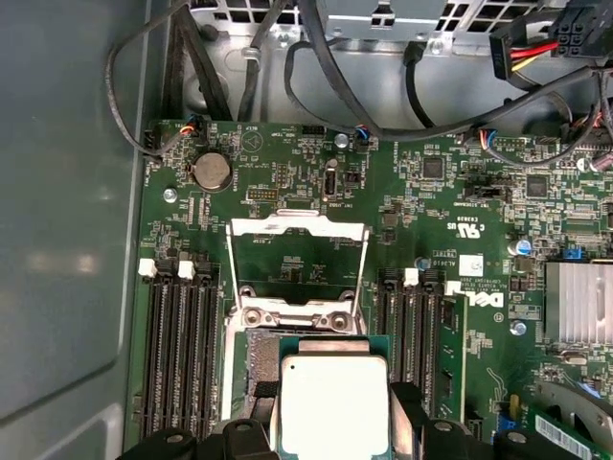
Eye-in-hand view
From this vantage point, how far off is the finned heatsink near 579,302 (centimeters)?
~19.3 centimeters
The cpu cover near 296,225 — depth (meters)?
~0.206 meters
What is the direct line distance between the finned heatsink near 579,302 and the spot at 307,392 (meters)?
~0.151 meters
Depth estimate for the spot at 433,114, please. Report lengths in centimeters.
~22.7 centimeters
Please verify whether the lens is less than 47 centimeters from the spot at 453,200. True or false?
True
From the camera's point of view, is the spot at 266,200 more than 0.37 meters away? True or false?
False
